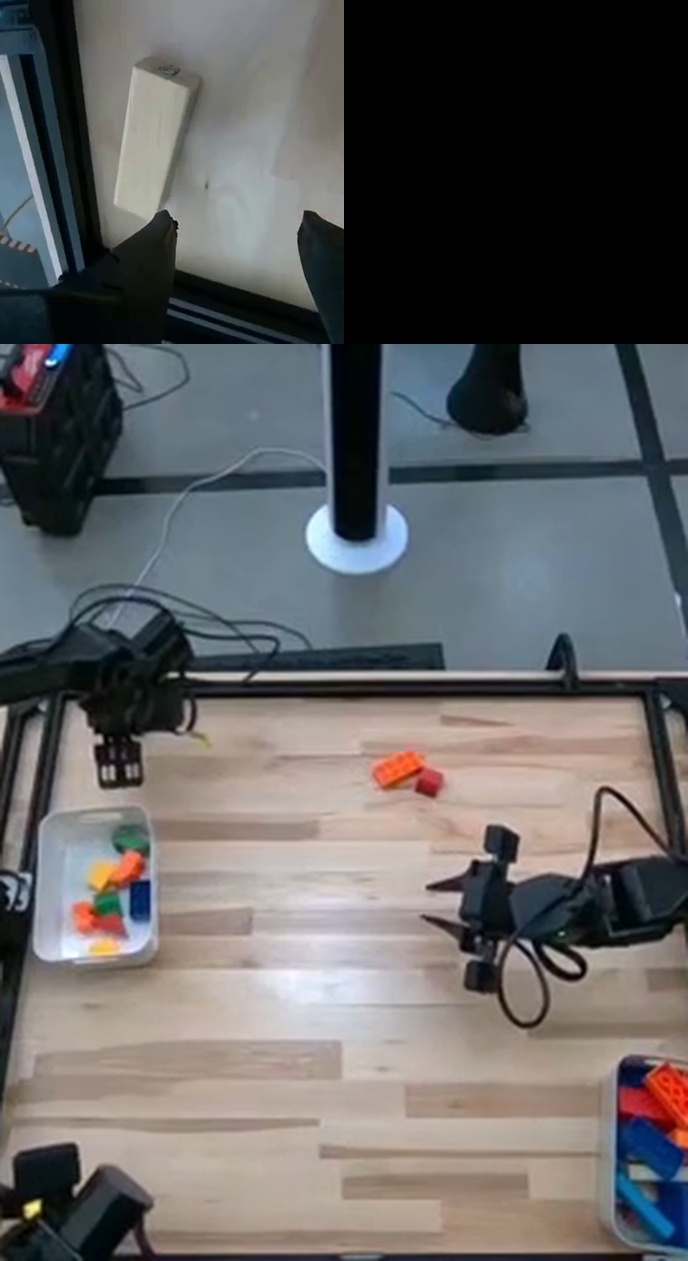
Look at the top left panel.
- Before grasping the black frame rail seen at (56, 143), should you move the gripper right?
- no
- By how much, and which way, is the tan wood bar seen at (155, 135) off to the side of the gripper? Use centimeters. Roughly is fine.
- 3 centimeters to the left
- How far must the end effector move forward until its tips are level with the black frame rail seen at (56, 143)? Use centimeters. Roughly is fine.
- 4 centimeters
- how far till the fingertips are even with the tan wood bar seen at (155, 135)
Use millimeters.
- 30 millimeters
